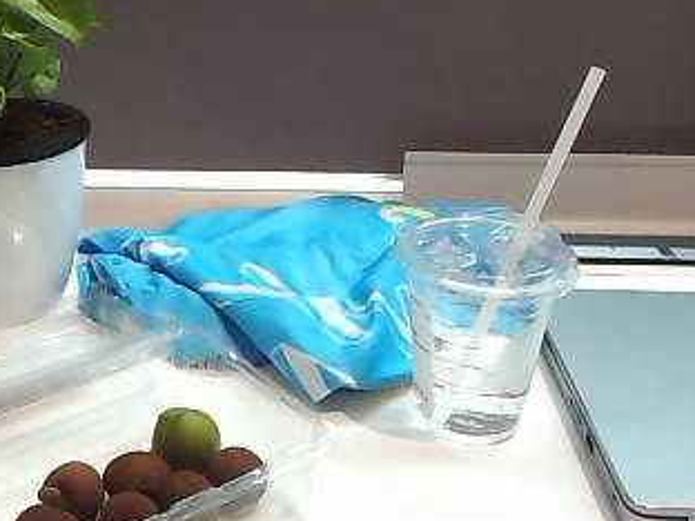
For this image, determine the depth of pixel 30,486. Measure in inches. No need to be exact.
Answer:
21 inches.
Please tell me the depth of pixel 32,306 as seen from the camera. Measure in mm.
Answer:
662 millimeters.
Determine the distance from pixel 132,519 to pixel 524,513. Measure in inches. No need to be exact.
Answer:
8 inches.
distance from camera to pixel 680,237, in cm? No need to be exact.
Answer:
87 centimeters.
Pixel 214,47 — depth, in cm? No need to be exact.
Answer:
84 centimeters.
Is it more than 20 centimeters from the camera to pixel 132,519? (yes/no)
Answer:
Yes.
